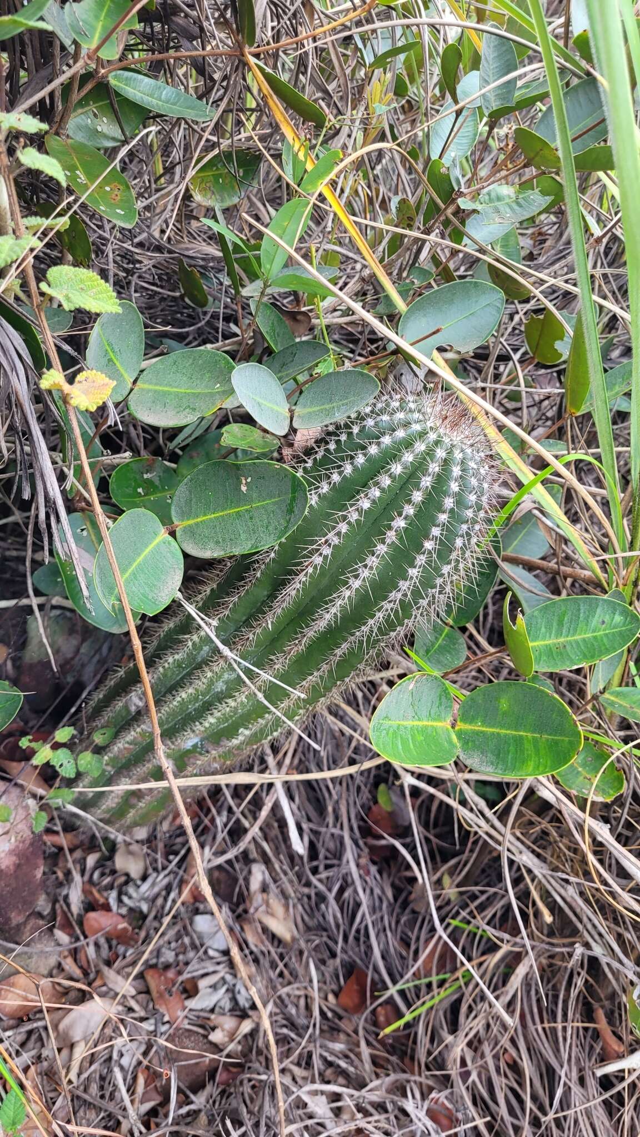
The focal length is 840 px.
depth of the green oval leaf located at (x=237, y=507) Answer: 474 millimeters.
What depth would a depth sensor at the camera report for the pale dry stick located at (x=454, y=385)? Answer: 517 millimeters.
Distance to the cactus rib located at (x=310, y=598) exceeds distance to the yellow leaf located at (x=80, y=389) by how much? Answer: 104 millimeters.
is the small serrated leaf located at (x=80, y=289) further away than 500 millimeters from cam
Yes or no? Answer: No.
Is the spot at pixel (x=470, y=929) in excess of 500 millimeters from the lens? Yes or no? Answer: Yes.
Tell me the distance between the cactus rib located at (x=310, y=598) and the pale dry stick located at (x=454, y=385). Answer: 159 millimeters.
